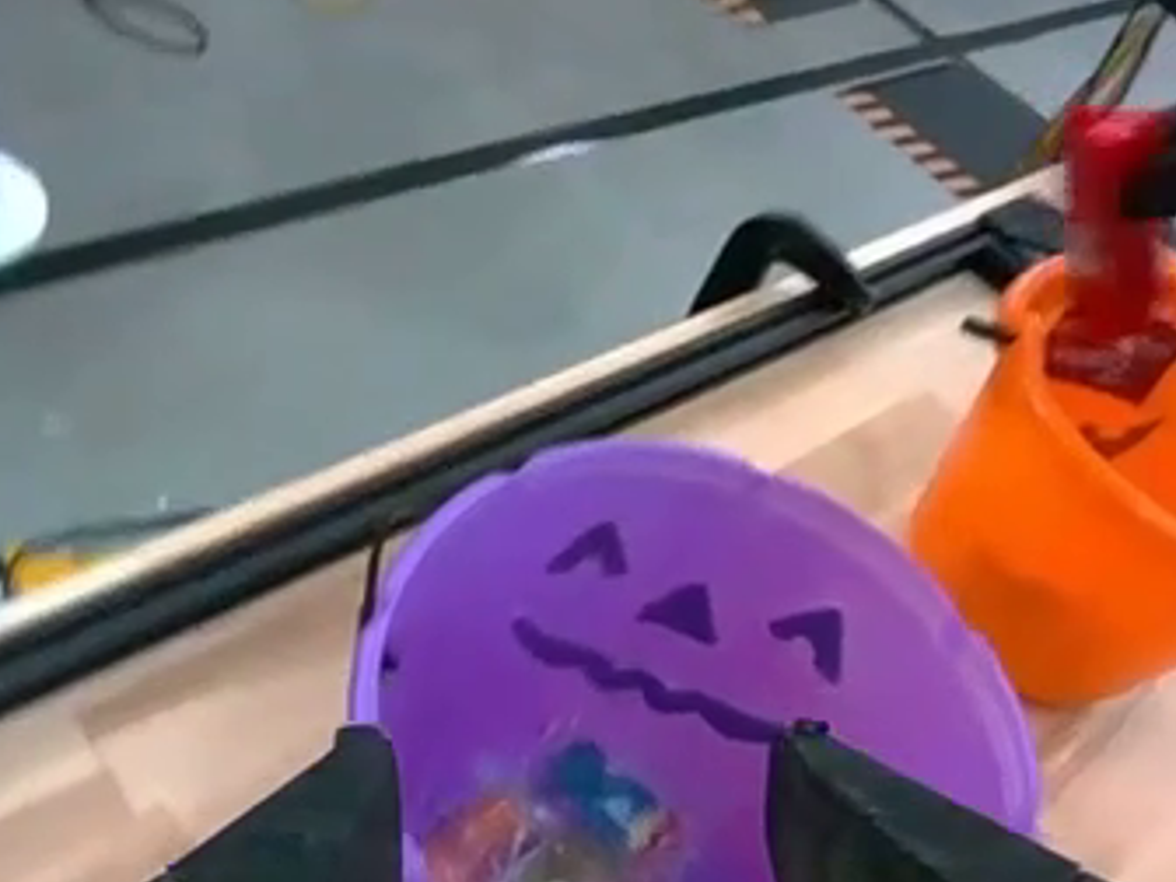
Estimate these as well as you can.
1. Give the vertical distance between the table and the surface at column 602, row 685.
Its height is 3.1 cm.
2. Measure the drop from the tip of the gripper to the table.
I'd estimate 26.3 cm.
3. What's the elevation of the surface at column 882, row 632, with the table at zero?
Its height is 11.1 cm.
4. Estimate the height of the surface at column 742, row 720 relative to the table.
Its height is 4.8 cm.
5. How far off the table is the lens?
The camera is at 35.9 cm.
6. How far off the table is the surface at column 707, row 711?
It's 4.1 cm up.
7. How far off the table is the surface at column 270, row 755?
It's 0.0 cm up.
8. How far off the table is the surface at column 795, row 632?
Its height is 8.8 cm.
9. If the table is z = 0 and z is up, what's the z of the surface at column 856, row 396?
Its height is 0.0 cm.
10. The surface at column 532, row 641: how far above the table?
Its height is 5.0 cm.
